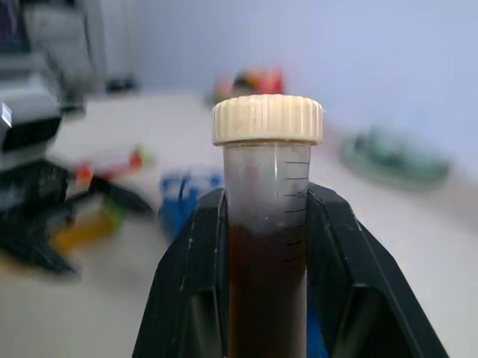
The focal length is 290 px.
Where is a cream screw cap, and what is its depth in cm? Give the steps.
Location: (267, 117)
Endpoints: (214, 120), (322, 120)
Span in the image = 322 - 214 = 108 px
Real span ≈ 3.1 cm
Depth = focal length · real span / span in the image = 290 · 3.1 / 108 = 8.3 cm
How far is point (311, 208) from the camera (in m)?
0.084
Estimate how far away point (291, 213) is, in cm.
8.3
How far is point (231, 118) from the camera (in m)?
0.081
